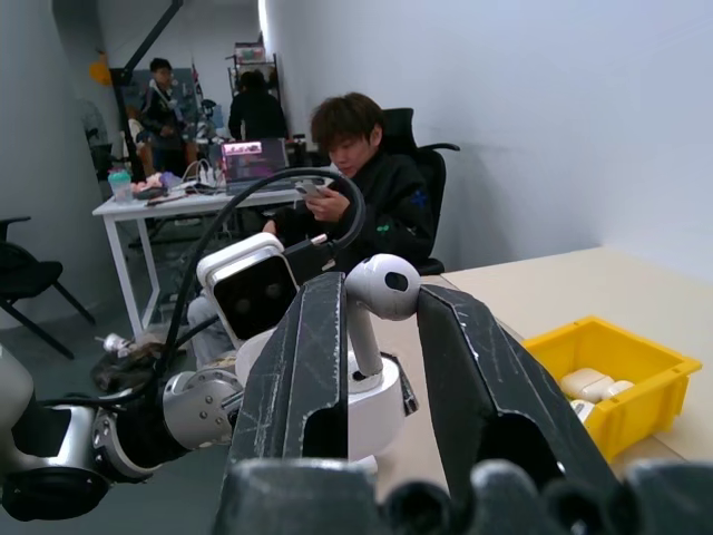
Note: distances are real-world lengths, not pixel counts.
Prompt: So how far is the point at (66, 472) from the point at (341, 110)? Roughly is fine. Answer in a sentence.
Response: The distance from the point at (66, 472) to the point at (341, 110) is 1.10 metres.

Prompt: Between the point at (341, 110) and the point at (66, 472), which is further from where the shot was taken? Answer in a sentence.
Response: Of the point at (66, 472) and the point at (341, 110), the more remote from the camera is the point at (341, 110).

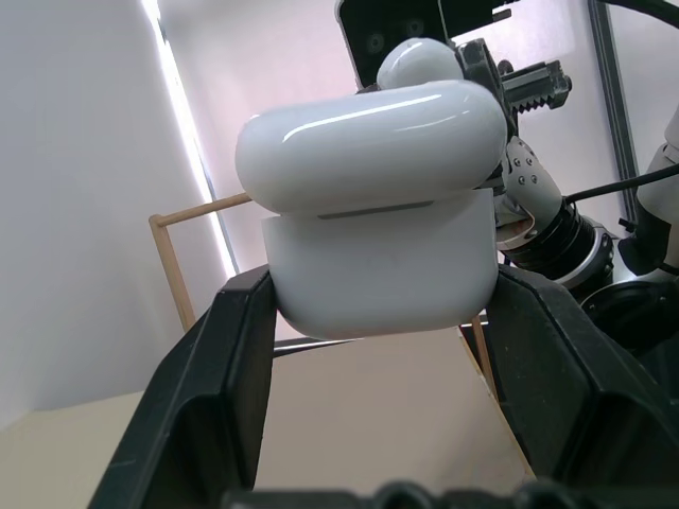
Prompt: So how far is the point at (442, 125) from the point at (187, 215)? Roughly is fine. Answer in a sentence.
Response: The distance from the point at (442, 125) to the point at (187, 215) is 0.91 metres.

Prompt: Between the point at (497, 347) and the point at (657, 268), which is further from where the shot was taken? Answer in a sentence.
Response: Of the point at (657, 268) and the point at (497, 347), the more remote from the camera is the point at (657, 268).

